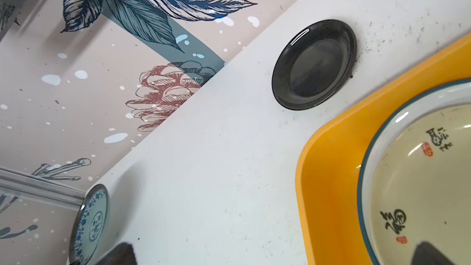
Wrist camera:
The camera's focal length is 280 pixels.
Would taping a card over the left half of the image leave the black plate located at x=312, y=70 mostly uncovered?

Yes

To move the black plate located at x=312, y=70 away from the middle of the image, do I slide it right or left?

Right

